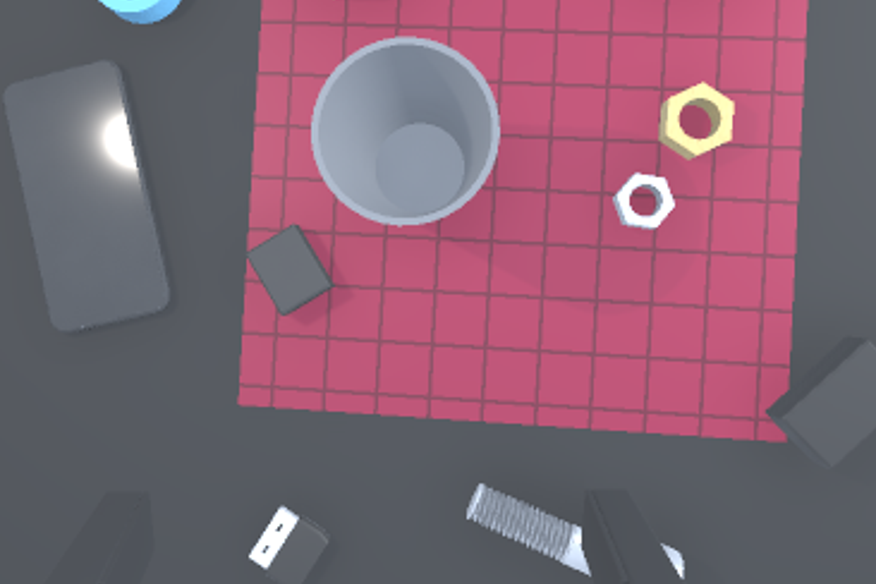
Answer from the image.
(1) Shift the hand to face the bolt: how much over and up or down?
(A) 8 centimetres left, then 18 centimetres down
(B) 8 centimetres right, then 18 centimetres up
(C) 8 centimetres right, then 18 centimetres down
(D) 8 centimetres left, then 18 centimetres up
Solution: (C)
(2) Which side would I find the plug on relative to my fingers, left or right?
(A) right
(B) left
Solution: (B)
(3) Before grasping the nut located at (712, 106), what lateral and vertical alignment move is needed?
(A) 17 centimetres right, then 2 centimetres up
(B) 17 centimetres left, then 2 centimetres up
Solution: (A)
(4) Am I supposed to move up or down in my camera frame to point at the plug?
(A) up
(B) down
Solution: (B)
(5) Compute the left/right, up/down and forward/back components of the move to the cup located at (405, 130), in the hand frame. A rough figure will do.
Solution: 1 centimetre right, then 0 centimetres up, then 35 centimetres forward
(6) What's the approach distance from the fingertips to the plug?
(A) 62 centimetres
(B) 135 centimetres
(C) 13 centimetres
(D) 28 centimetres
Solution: (D)
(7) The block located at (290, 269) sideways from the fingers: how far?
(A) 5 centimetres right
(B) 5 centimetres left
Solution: (B)
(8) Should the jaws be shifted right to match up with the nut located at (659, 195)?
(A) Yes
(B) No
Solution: (A)
